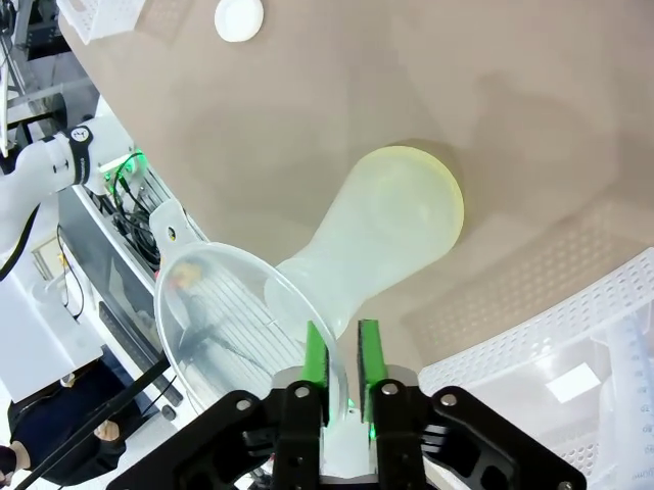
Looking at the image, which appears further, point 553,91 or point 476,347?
point 476,347

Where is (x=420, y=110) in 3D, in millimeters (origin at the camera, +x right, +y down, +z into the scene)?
(72, -111, 273)

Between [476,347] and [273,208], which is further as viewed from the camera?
[273,208]

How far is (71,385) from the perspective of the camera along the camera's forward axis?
49.83 inches

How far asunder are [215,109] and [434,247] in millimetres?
272

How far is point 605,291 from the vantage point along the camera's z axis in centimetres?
23.0

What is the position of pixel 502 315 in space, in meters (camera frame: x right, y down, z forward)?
(0.159, 0.060, 0.312)

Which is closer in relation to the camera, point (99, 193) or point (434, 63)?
point (434, 63)

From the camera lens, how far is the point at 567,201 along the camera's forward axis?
0.243 m

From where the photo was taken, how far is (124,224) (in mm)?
828

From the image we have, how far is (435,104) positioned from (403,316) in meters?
0.209

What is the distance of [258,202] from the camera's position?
400 millimetres

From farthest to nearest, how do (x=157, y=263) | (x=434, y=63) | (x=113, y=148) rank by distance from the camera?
(x=157, y=263)
(x=113, y=148)
(x=434, y=63)

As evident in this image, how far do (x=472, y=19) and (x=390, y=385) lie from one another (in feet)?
0.833

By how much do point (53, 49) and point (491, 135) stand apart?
2.288 metres

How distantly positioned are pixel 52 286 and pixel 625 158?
4.702 feet

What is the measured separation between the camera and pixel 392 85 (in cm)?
27.5

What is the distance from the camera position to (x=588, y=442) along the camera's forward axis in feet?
1.013

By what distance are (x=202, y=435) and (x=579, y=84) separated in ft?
0.963

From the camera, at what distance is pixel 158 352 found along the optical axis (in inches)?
37.39

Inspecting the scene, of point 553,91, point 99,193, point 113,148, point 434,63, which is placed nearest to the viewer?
point 553,91

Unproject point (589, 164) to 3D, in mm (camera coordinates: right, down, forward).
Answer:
(193, -64, 223)

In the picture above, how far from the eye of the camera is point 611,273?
0.242m
